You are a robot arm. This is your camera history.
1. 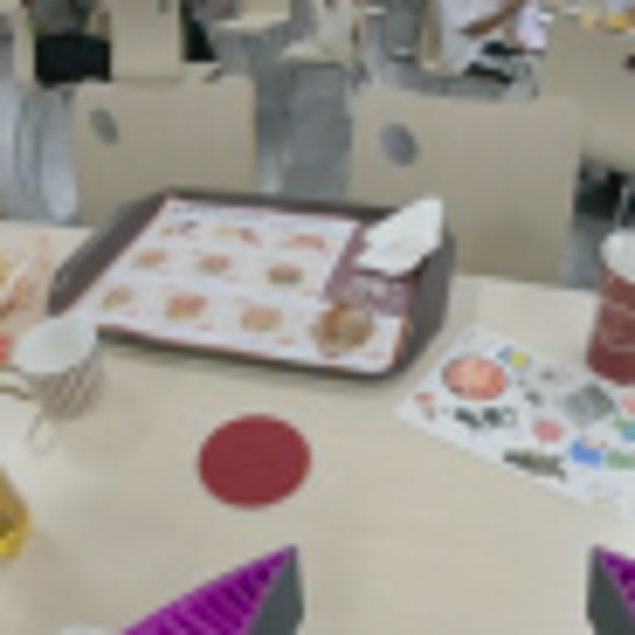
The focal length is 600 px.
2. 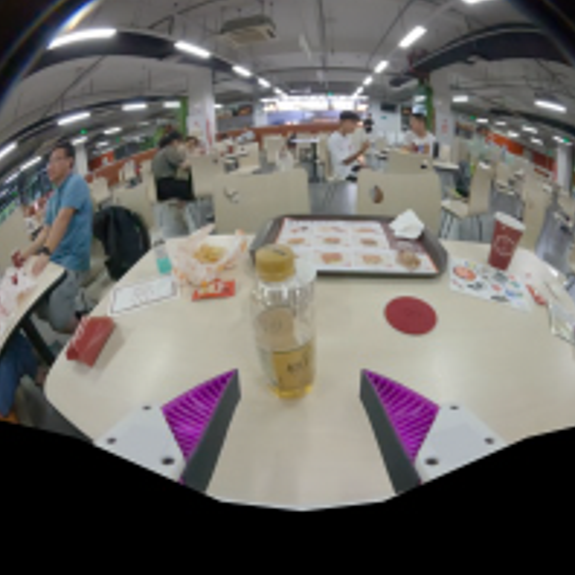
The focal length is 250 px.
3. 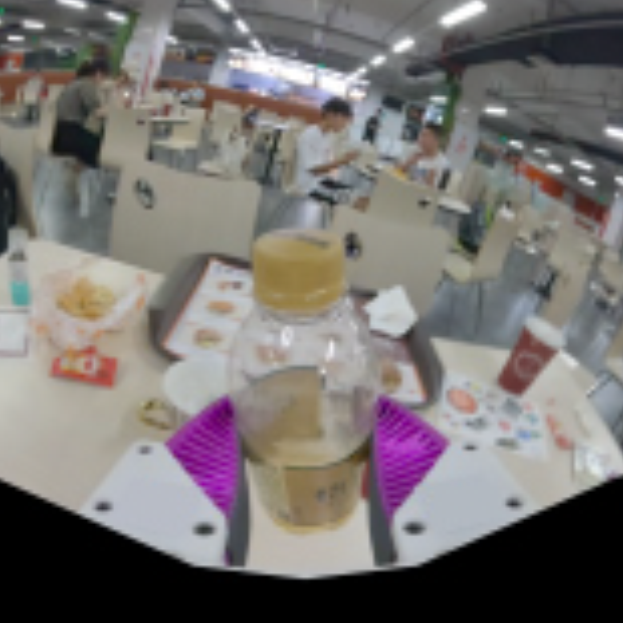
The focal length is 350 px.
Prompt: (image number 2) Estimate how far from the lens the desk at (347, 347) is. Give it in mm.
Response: 336mm

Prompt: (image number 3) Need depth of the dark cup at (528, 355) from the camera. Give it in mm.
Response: 500mm

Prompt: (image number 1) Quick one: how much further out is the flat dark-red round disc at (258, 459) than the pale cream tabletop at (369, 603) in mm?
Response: 104mm

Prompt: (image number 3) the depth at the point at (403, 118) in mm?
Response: 6198mm

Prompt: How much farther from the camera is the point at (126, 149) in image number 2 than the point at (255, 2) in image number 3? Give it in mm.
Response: 900mm

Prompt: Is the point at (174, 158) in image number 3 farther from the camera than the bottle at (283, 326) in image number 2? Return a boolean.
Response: true

